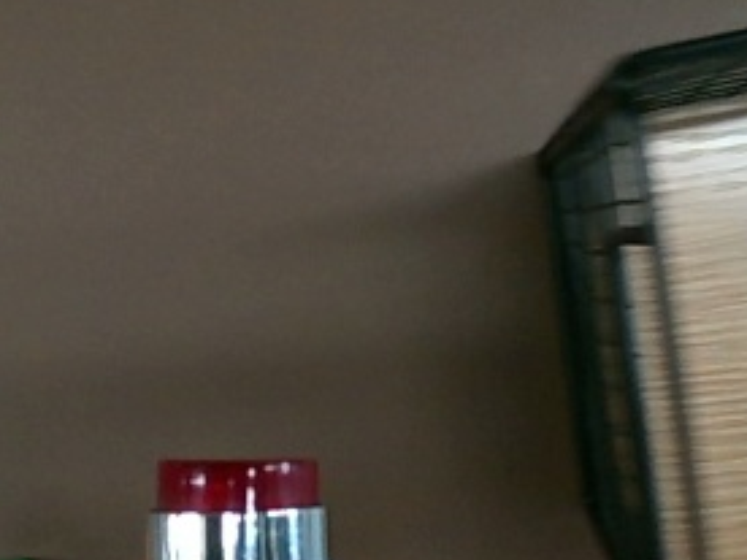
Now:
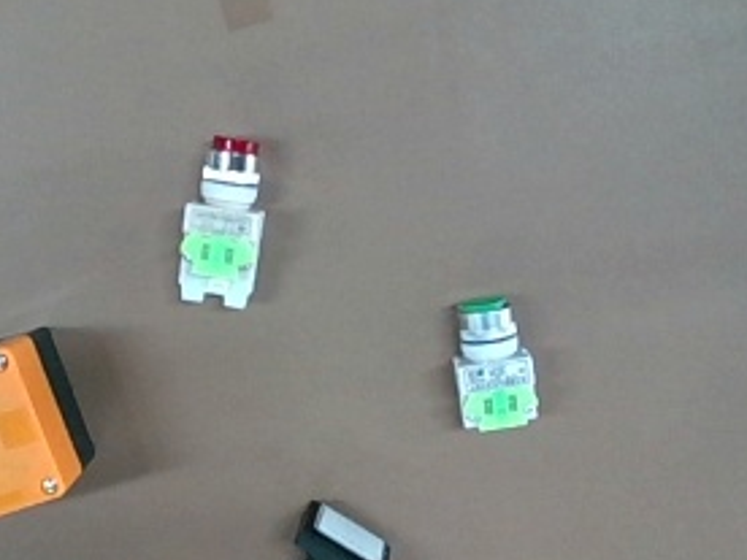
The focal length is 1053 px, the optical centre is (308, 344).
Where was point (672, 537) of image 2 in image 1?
out of view
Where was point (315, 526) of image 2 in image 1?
out of view
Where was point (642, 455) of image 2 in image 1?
out of view
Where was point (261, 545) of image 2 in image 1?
out of view
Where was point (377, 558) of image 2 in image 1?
out of view
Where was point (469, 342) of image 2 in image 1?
out of view
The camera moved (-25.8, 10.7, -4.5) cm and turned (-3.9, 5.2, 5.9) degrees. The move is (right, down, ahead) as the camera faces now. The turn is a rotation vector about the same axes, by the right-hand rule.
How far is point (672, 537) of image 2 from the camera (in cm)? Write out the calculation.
Same point in image 1: out of view, so can't triangulate
Estimated depth ≈ 55.5 cm
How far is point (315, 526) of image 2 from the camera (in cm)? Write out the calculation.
Same point in image 1: out of view, so can't triangulate
Estimated depth ≈ 53.6 cm
